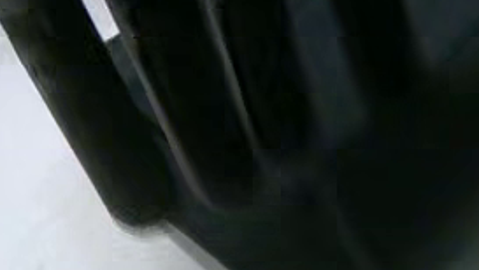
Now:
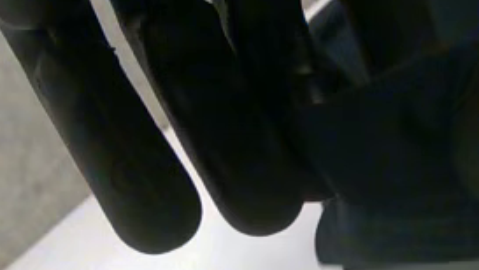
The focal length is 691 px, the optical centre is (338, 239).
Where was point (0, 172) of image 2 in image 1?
out of view
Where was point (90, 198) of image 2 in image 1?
out of view
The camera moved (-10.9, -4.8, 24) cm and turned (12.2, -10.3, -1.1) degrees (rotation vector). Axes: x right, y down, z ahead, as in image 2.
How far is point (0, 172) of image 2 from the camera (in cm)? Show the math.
Same point in image 1: out of view, so can't triangulate
Estimated depth ≈ 50.5 cm
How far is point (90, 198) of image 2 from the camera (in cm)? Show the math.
Same point in image 1: out of view, so can't triangulate
Estimated depth ≈ 52.2 cm
